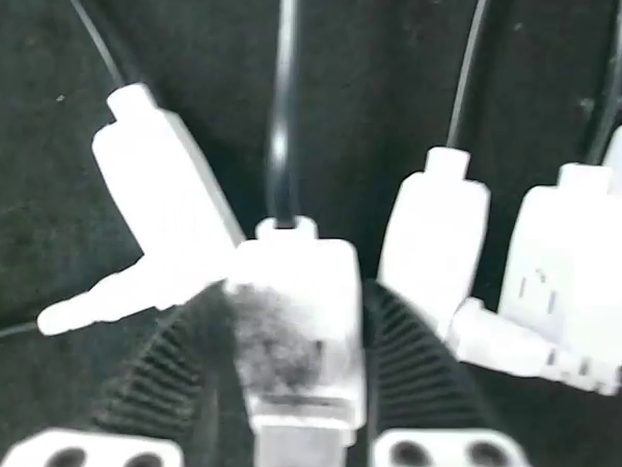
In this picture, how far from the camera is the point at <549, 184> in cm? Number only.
14.2
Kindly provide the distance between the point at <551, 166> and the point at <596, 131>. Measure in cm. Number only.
1.6
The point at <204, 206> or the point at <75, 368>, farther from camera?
point at <75, 368>
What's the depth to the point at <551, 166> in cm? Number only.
14.1
